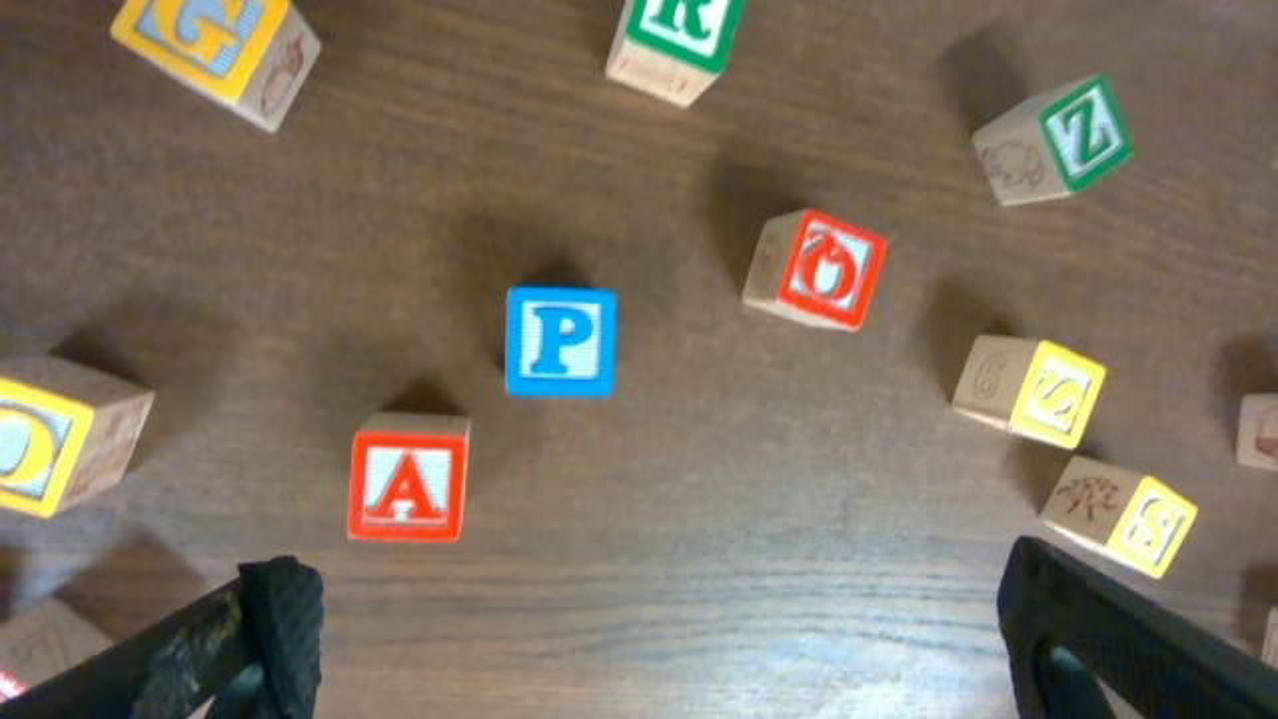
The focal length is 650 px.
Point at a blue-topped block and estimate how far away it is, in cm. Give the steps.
Location: (562, 318)
Edges: (508, 340), (616, 344)
Apparent size = sqrt((616 - 508)**2 + (344 - 340)**2) = 108 px
True size ~ 3.1 cm
Distance from the camera = focal length * true size / apparent size = 650 * 3.1 / 108 = 18.7 cm
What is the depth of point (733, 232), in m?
0.225
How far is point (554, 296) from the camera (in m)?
0.183
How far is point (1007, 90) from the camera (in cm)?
24.2
